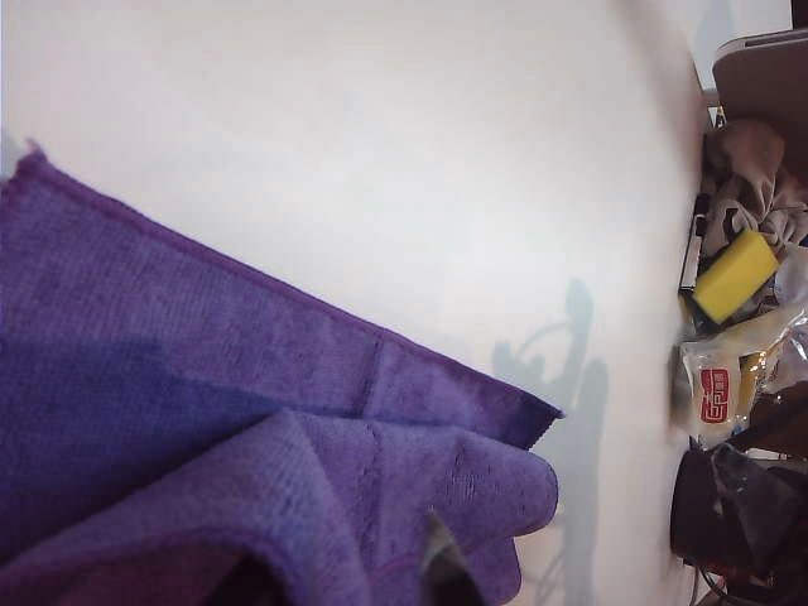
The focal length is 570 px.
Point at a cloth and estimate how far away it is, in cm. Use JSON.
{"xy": [190, 352], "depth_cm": 16.5}
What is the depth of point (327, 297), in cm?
21.6
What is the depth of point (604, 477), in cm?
51.7
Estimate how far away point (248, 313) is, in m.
0.181
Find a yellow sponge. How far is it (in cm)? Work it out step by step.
Pixel: (736, 275)
Opposite edges: (715, 257), (753, 295)
Size in pixels = sqrt((753 - 715)^2 + (295 - 257)^2) = 54 px
Actual size: about 7.0 cm
Depth = focal length * actual size / size in pixels = 570 * 7.0 / 54 = 73.9 cm
